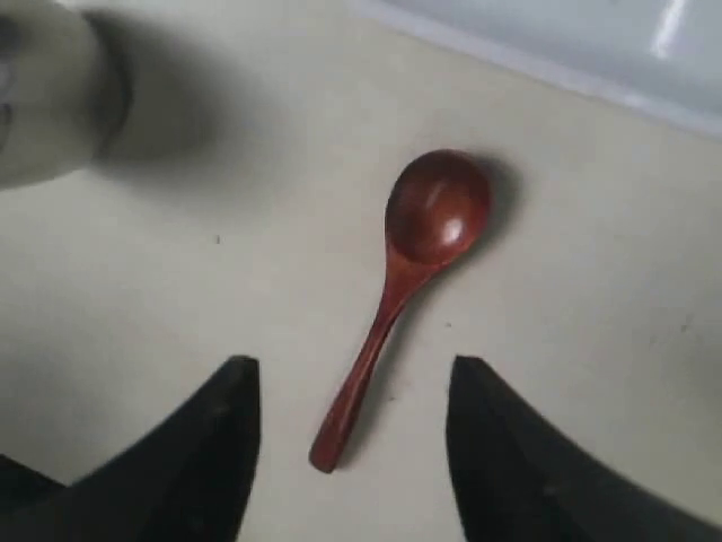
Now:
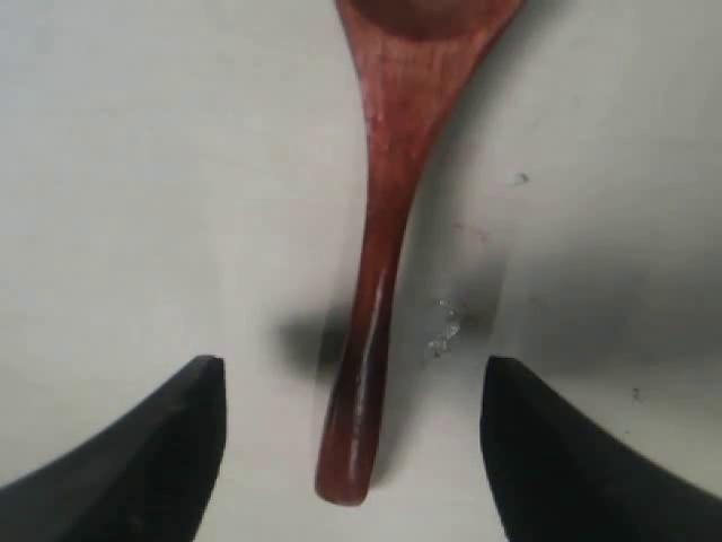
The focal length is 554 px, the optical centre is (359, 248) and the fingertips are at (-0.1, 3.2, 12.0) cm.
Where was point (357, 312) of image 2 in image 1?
[358, 361]
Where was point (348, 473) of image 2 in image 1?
[331, 446]
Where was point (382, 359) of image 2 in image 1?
[364, 390]
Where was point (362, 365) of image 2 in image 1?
[354, 388]
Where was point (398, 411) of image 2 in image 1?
[365, 424]
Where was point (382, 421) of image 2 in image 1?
[355, 428]
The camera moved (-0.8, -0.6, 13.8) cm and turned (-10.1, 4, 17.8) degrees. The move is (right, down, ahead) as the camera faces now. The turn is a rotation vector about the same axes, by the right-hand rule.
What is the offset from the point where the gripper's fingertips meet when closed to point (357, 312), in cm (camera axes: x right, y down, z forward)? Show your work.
Same point in image 1: (358, 361)
Lens distortion: small
With the camera's turn undone = (358, 361) rotated by (10.1, -4, -17.8) degrees = (339, 264)
Parallax in y = 264 - 312 = -48 px
Pixels from centre = 264 - 248 = 16 px
Depth = (focal length · move down - pixels from centre · move ahead) / parallax = (554 · (-0.6) - 16 · 13.8) / (-48) = (-332.4 - 220.8) / (-48) = -553.2 / (-48) = 11.5 cm
Right of the camera = (x - centre x) · depth / focal length = (357 - 359) · 11.5 / 554 = 0.0 cm
Down from the camera = (y - centre y) · depth / focal length = (312 - 248) · 11.5 / 554 = 1.3 cm
From the fingertips = (right, down, depth) - fingertips = (0.0, 1.3, 11.5) - (-0.1, 3.2, 12.0) = (0.1, -1.9, -0.5) cm
Between the fingers? no
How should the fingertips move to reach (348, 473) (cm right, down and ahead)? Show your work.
Same point in image 1: (331, 446)
Lens distortion: small
With the camera's turn undone = (331, 446) rotated by (10.1, -4, -17.8) degrees = (339, 348)
Parallax in y = 348 - 473 = -125 px
Pixels from centre = 348 - 248 = 100 px
Depth = (focal length · move down - pixels from centre · move ahead) / parallax = (554 · (-0.6) - 100 · 13.8) / (-125) = (-332.4 - 1380) / (-125) = -1712.4 / (-125) = 13.7 cm
Right of the camera = (x - centre x) · depth / focal length = (348 - 359) · 13.7 / 554 = -0.3 cm
Down from the camera = (y - centre y) · depth / focal length = (473 - 248) · 13.7 / 554 = 5.6 cm
From the fingertips = (right, down, depth) - fingertips = (-0.3, 5.6, 13.7) - (-0.1, 3.2, 12.0) = (-0.2, 2.4, 1.7) cm
Between the fingers? no
